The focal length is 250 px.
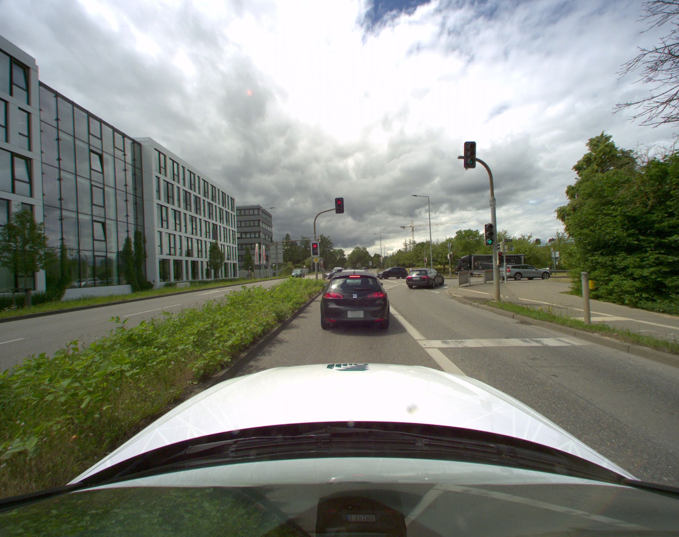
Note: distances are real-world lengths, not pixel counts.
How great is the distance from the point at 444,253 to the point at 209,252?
38.0 meters

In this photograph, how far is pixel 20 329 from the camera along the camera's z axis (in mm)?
7419

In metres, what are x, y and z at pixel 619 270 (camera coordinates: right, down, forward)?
(10.80, 0.15, 9.98)

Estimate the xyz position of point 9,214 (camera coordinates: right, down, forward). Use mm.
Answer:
(-24034, -3719, 18224)

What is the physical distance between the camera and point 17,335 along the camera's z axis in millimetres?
6575

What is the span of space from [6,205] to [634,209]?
37009mm

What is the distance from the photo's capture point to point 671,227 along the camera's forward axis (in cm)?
905

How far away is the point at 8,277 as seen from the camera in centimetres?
1809

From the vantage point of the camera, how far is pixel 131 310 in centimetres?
1062

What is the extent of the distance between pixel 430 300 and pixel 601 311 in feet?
18.0

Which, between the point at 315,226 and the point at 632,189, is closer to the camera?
the point at 632,189

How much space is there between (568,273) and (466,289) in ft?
15.9

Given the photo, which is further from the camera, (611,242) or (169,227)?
(169,227)

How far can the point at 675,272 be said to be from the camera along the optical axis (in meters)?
8.42

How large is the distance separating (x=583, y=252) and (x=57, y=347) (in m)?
18.2

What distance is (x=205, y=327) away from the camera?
4531 mm

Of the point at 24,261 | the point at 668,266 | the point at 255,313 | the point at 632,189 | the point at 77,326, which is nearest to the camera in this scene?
the point at 255,313

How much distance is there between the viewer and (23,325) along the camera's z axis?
7943 mm

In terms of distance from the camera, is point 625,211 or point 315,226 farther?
point 315,226

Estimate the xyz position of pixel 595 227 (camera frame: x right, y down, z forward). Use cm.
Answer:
(1130, -173, 1145)

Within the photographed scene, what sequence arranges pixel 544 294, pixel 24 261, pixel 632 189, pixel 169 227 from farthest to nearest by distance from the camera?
pixel 169 227 → pixel 24 261 → pixel 544 294 → pixel 632 189

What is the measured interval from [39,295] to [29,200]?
7.20 meters

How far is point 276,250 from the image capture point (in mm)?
43700
